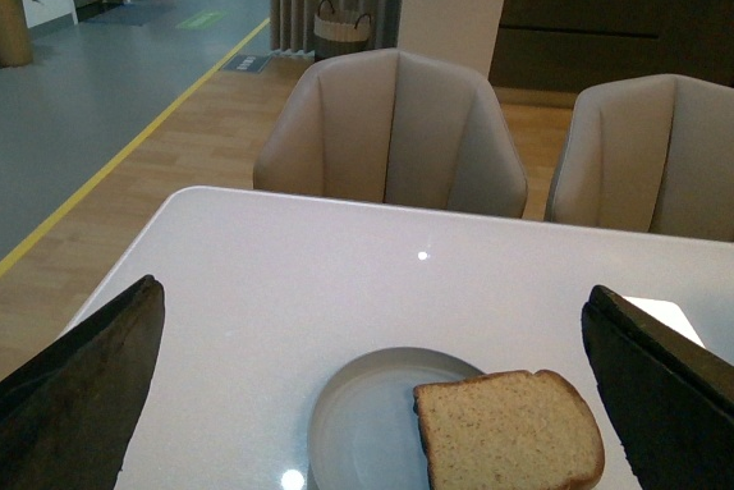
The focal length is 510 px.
the bread at column 517, row 429 side relative to gripper (left/right):
right
the plate at column 363, row 431 observed depth:
45.2 cm
Image-frame vertical shift to point the fingers at the bread at column 517, row 429:
down
the bread at column 517, row 429 offset from the gripper tips along pointing direction:
19.8 cm
